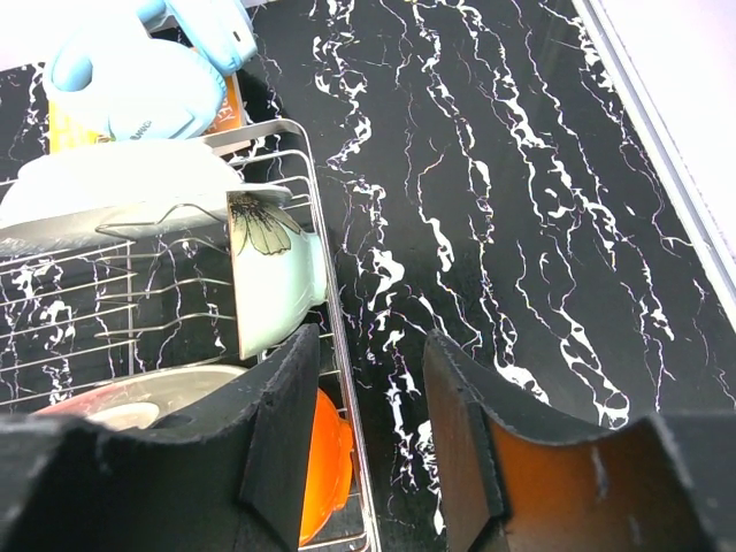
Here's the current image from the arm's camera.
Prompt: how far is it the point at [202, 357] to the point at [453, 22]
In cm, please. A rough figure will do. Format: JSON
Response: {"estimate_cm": 43}

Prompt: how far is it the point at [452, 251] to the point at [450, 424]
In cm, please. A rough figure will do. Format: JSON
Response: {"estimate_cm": 32}

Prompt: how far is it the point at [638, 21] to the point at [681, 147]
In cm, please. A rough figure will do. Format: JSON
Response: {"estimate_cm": 14}

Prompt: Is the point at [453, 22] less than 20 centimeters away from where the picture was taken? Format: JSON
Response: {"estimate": false}

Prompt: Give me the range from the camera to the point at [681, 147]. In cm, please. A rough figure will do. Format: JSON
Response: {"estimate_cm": 41}

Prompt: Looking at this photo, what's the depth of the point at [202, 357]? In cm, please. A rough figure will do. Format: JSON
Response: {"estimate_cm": 39}

